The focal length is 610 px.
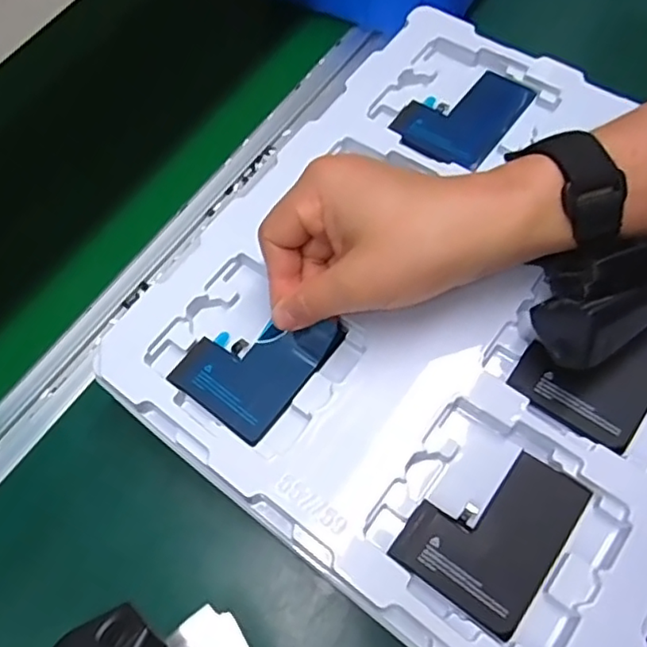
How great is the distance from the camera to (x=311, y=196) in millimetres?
275

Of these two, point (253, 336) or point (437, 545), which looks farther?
point (253, 336)

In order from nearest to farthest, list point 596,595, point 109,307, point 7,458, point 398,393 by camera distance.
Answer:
point 596,595, point 398,393, point 7,458, point 109,307

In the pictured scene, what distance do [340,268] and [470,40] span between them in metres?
0.220

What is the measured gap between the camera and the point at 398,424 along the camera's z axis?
0.961 ft

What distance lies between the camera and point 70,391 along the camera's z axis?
38.5 centimetres

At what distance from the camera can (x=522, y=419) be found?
0.291 meters

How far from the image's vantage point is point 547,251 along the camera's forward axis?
27.8 cm

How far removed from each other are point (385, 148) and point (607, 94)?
0.441 feet

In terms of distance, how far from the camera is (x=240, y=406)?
304mm

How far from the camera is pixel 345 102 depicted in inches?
14.89

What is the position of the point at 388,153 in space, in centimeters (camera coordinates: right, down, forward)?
(3.8, -10.0, 36.2)

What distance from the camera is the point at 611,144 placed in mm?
269

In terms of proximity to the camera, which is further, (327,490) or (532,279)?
(532,279)

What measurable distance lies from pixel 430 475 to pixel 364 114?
0.218 metres

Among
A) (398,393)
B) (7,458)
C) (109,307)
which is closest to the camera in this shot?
(398,393)

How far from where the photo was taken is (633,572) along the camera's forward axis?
0.858ft

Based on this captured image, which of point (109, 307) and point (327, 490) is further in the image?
point (109, 307)

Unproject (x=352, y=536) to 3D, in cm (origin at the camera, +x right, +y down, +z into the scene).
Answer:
(1.3, 9.5, 26.9)

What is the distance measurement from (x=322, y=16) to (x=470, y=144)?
0.232 m

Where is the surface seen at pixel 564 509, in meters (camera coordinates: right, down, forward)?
(0.109, 0.084, 0.282)

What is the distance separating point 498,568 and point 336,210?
17.2 centimetres

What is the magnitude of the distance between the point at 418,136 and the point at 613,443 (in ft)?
0.669
